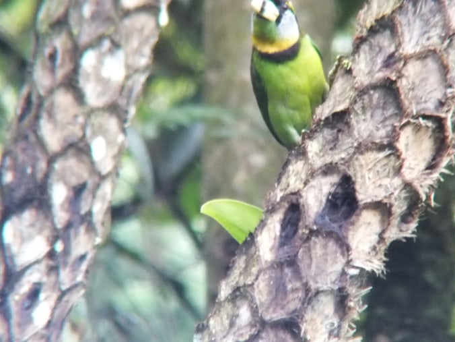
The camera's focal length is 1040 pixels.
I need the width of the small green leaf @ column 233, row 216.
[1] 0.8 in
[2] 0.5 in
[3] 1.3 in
3

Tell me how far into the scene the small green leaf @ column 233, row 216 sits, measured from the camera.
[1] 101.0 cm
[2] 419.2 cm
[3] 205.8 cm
1

